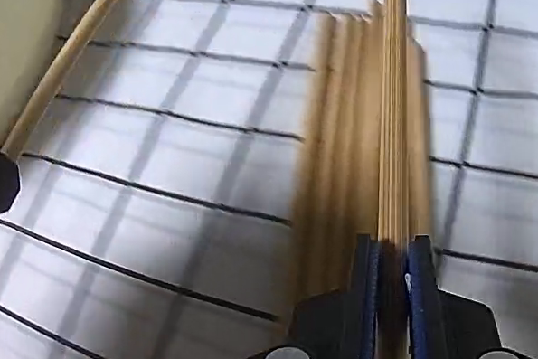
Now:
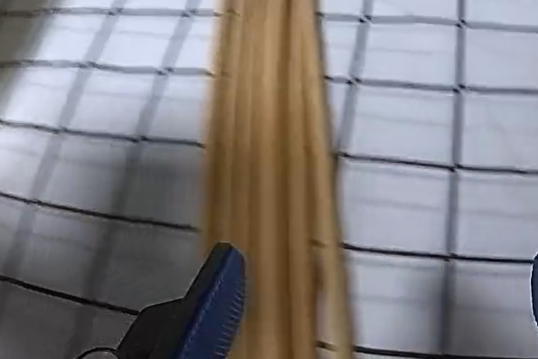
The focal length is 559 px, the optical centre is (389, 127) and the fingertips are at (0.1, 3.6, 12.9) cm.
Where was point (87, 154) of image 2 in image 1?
[158, 215]
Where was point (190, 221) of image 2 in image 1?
[270, 308]
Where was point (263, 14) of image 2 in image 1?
[363, 74]
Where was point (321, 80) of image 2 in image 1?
[426, 160]
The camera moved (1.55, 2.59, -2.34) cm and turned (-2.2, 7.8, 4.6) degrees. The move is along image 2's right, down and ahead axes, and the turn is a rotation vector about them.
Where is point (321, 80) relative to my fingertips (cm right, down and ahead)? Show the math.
In image 1: (426, 160)
Lens distortion: small
Corrected for the turn = (426, 160) rotated by (2.2, -7.8, -4.6) degrees = (352, 138)
Disparity in y = 138 − 80 = 58 px
Pixels from centre = 138 − 127 = 11 px
Depth = (focal length × move down − pixels from centre × move ahead) / disparity = (559 × 2.59 − 11 × (-2.34)) / 58 = (1447.81 − (-25.74)) / 58 = 1473.55 / 58 = 25.4 cm
Right of the camera = (x − centre x) × depth / focal length = (321 − 389) × 25.4 / 559 = -3.1 cm
Down from the camera = (y − centre y) × depth / focal length = (80 − 127) × 25.4 / 559 = -2.1 cm
From the fingertips = (right, down, depth) − fingertips = (-3.1, -2.1, 25.4) − (0.1, 3.6, 12.9) = (-3.2, -5.7, 12.5) cm
Between the fingers? no
